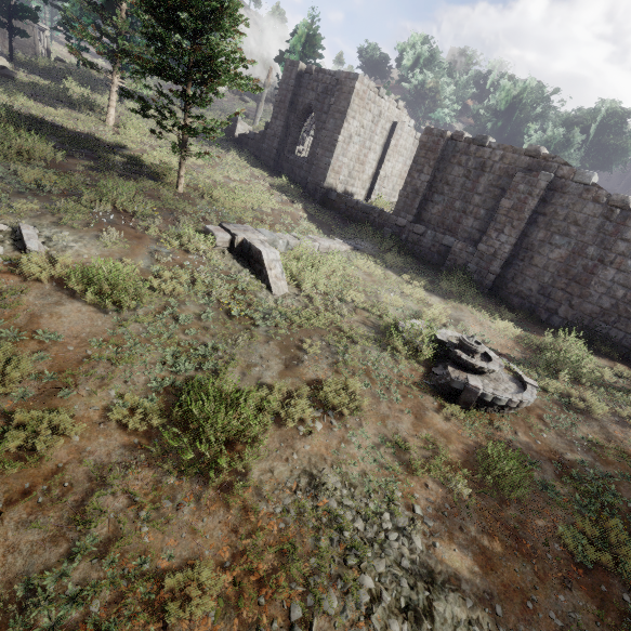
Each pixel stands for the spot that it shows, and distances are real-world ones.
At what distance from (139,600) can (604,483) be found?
8743mm

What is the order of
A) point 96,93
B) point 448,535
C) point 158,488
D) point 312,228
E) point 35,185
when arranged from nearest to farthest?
point 158,488
point 448,535
point 35,185
point 312,228
point 96,93

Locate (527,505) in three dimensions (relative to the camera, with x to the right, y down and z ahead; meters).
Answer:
(4.07, 3.65, 6.53)

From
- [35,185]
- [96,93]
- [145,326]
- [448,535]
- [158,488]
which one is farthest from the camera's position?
[96,93]

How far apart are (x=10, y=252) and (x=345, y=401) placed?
8279 millimetres

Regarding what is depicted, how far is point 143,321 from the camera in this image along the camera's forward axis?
762cm

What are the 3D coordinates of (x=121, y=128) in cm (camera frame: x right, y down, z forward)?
(-1087, -1051, 1976)

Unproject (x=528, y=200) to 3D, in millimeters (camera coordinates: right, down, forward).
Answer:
(8605, -4613, 13890)

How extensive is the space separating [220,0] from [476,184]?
1204cm

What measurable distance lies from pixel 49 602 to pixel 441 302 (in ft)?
41.0

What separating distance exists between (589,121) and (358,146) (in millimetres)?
42471

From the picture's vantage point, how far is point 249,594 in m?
4.37

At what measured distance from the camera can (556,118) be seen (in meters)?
43.0

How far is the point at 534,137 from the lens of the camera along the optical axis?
1424 inches

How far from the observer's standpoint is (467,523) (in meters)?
5.96

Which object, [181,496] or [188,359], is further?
[188,359]

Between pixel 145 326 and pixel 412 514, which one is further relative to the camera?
pixel 145 326

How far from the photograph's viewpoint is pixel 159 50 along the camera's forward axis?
1315cm

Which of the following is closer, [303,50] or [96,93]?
[96,93]

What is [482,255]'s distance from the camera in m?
15.3

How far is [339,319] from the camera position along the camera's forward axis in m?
10.4

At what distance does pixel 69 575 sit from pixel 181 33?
15201 millimetres

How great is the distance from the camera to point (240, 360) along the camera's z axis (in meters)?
7.93
